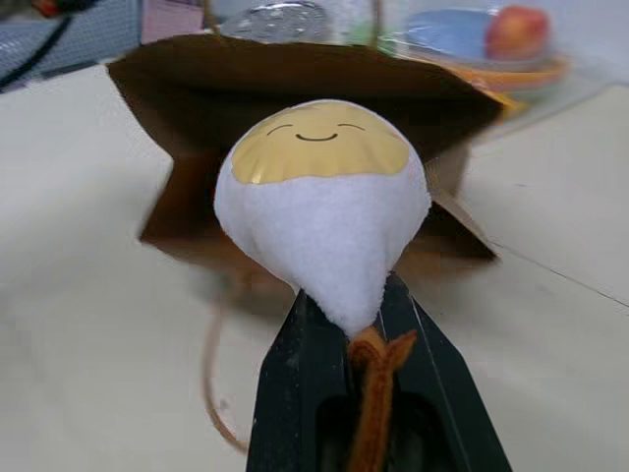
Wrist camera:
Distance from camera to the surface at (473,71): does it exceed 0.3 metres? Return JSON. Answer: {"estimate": true}
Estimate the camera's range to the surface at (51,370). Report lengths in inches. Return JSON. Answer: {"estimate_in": 9.8}
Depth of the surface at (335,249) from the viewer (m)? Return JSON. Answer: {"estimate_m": 0.074}
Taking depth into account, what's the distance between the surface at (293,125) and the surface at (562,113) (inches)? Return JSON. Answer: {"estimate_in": 18.8}
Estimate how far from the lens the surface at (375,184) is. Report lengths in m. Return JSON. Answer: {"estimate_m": 0.088}
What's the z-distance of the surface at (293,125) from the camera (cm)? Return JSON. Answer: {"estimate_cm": 11.1}
